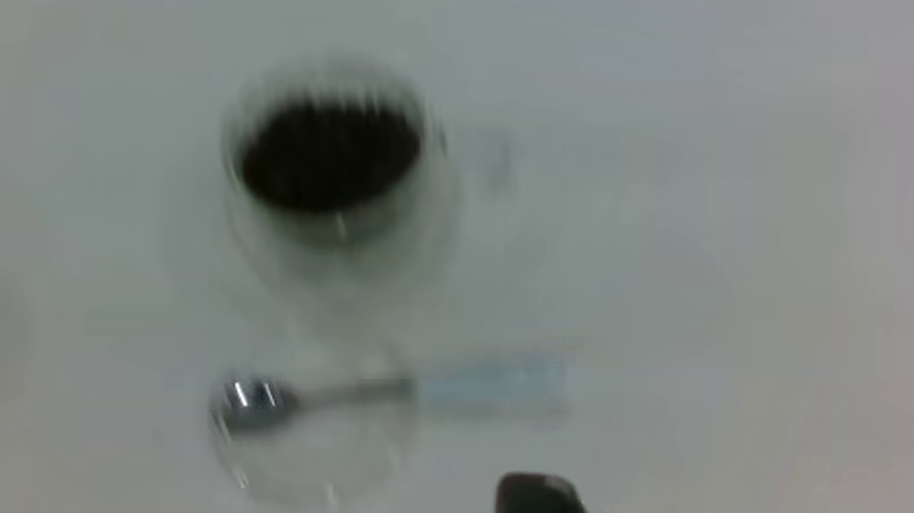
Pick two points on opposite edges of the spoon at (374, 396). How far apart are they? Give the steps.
Real size ≈ 14.6 cm
Edge pixels: (212, 406), (557, 385)
Size in pixels = sqrt((557 - 212)^2 + (406 - 385)^2) = 346 px
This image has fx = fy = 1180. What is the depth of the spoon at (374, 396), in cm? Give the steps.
Depth = focal length * real size / size in pixels = 1180 * 14.6 / 346 = 49.8 cm
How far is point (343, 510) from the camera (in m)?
0.477
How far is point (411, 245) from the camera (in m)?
0.538
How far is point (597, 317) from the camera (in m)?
0.508
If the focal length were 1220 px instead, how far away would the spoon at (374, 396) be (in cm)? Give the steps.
Depth = focal length * real size / size in pixels = 1220 * 14.6 / 346 = 51.5 cm
